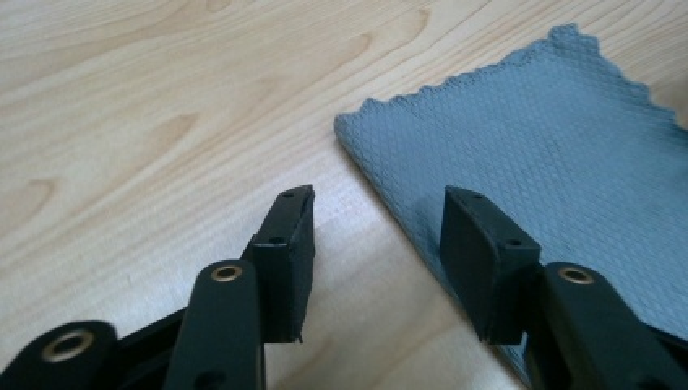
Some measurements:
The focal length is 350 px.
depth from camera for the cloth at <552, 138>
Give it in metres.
The cloth at <552, 138> sits about 0.119 m away.
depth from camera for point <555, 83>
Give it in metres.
Point <555, 83> sits about 0.138 m away.
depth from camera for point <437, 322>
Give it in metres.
Point <437, 322> sits about 0.101 m away.
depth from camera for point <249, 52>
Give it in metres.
Point <249, 52> sits about 0.149 m away.
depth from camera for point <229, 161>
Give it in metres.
Point <229, 161> sits about 0.123 m away.
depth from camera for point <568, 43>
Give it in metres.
Point <568, 43> sits about 0.148 m away.
